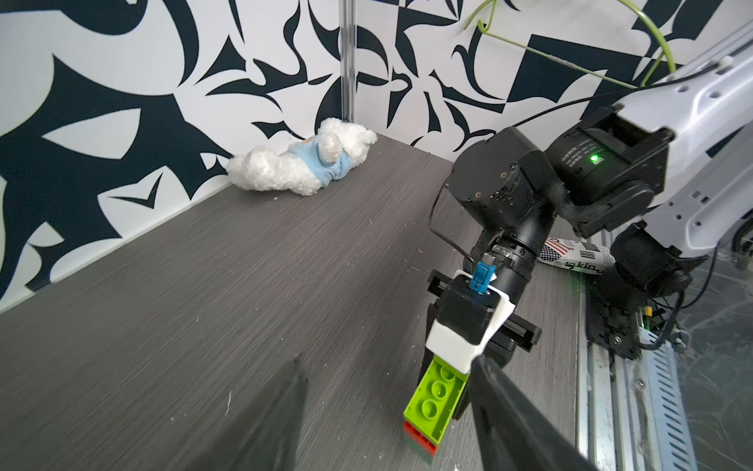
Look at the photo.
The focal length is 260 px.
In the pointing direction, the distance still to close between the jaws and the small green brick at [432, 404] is 6.6cm.
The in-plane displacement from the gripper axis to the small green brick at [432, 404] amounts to 4.0cm to the right and 12.7cm down.
